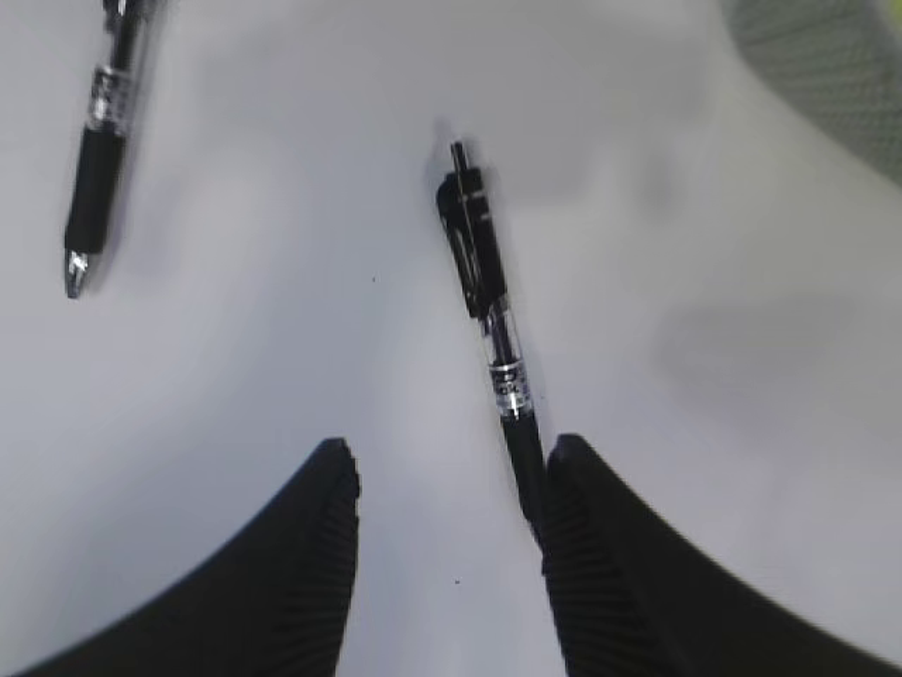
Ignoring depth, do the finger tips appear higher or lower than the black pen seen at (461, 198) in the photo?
lower
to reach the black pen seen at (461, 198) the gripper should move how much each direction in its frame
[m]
0.007 m right / 0.015 m up / 0.115 m forward
